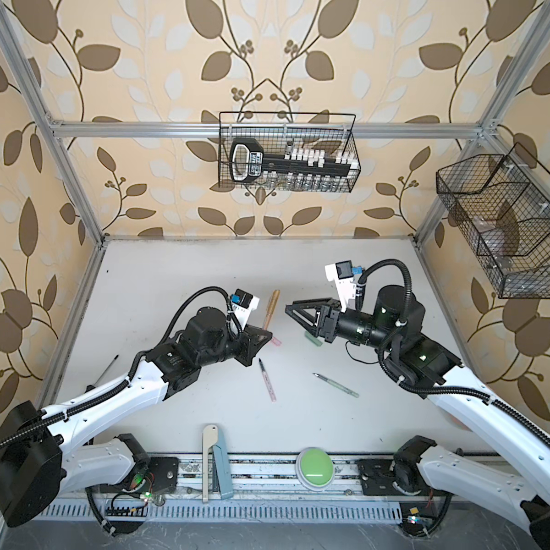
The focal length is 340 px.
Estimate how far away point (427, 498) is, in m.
0.728
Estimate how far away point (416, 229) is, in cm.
123.3
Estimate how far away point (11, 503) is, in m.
0.408
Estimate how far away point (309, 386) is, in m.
0.886
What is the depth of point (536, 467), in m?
0.415
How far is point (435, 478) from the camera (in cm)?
60.7
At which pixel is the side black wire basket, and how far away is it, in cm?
(487, 200), 88.0 cm
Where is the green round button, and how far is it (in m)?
(314, 467), 0.774 m
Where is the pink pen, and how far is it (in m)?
(269, 387), 0.882 m
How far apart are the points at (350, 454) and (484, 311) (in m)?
0.559
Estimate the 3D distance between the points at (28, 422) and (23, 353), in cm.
50.7
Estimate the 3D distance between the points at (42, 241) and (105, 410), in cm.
62.6
